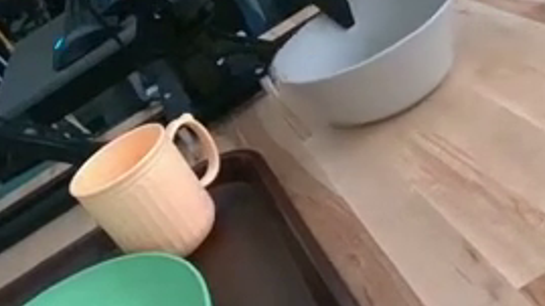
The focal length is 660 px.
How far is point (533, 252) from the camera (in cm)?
36.2
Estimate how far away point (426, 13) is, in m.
0.631
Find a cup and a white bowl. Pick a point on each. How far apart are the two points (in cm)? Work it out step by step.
Cup: pixel (136, 185), depth ≈ 48.0 cm
White bowl: pixel (357, 73), depth ≈ 53.0 cm
Difference across the image ≈ 19.1 cm
Depth difference = 53.0 − 48.0 = 5.0 cm
Distance = √(difference across the image² + depth difference²) = √(19.1² + 5.0²) = 19.7 cm
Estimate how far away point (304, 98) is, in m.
0.568
